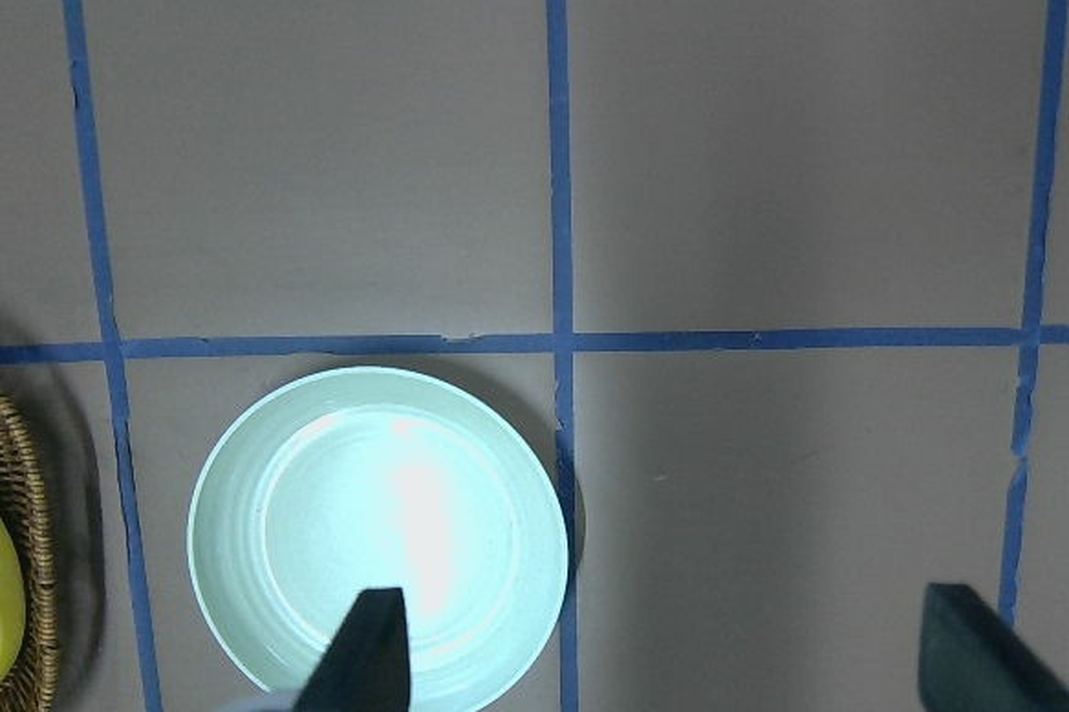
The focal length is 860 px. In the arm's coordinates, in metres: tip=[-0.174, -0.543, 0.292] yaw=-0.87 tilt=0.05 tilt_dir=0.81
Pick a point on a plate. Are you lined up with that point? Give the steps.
Plate: at (359, 478)
Spot straight below the gripper: (638, 387)
Gap right in the picture ≈ -0.148 m
Gap up in the picture ≈ -0.047 m
Picture right, in the arm's axes = (cos(yaw), sin(yaw)) = (cos(-0.87), sin(-0.87)) = (0.645, -0.764)
Picture up, in the arm's axes = (-sin(yaw), cos(yaw)) = (0.764, 0.645)
Move = gap right · picture right + gap up · picture up = -0.148 · (0.645, -0.764) + (-0.047) · (0.764, 0.645) = (-0.131, 0.083) m
Target = tip + move = (-0.174, -0.543) + (-0.131, 0.083) = (-0.305, -0.460) m
Length of the move = √((-0.131)² + 0.083²) = 0.155 m
Lined up (within 0.02 m)? 0.155 ≥ 0.02, so no
